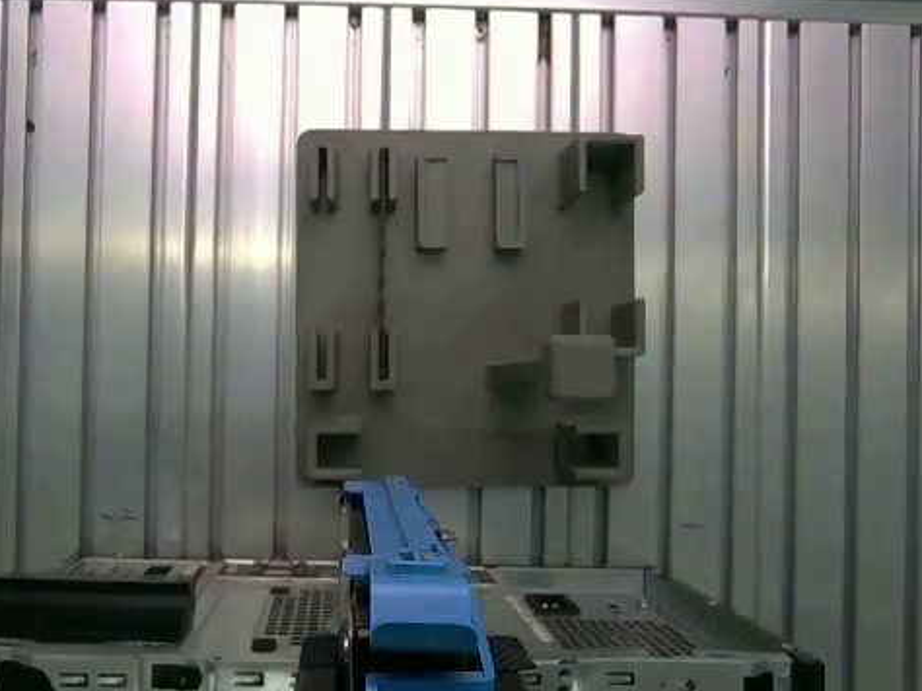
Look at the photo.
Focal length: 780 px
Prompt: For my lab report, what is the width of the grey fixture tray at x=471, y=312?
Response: about 20.1 cm

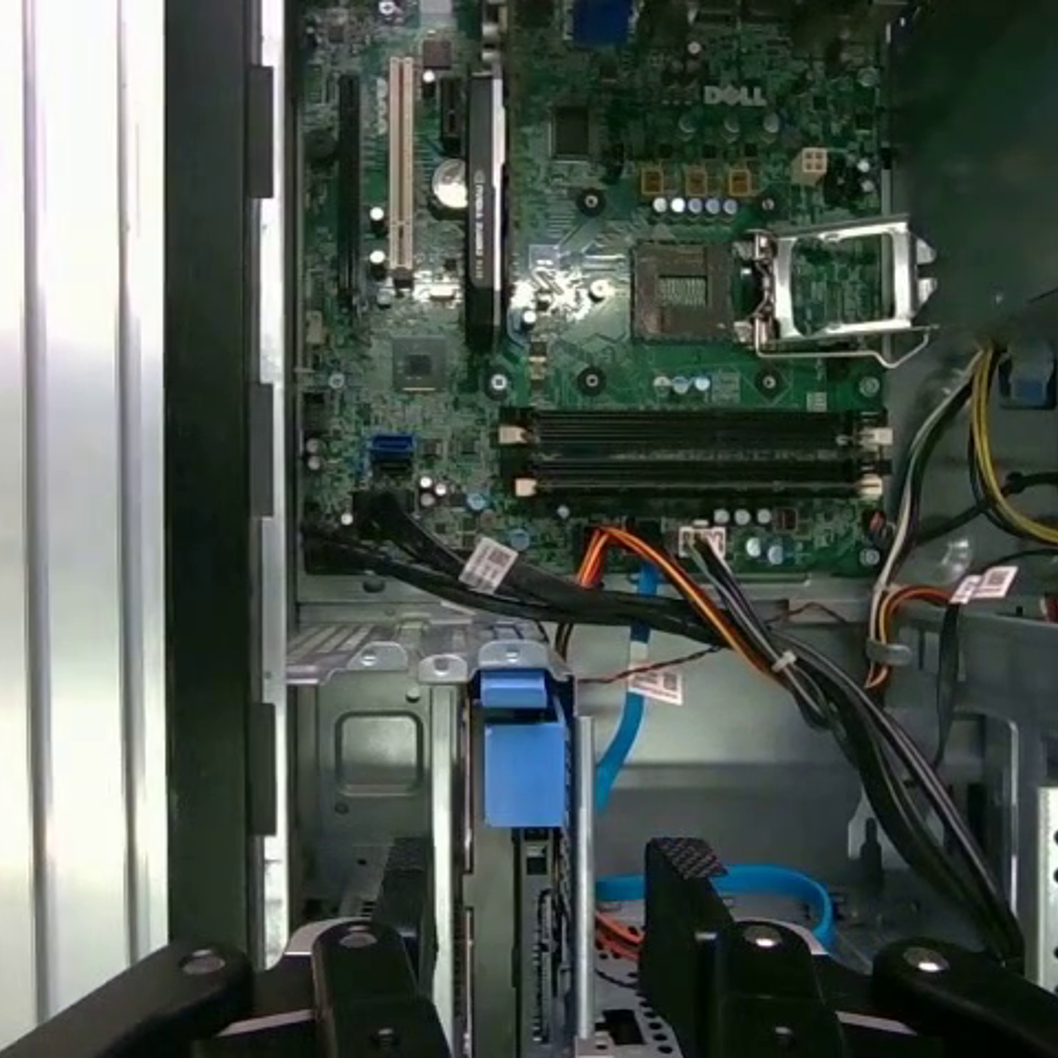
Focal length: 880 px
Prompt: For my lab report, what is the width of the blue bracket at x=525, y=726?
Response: about 2.2 cm

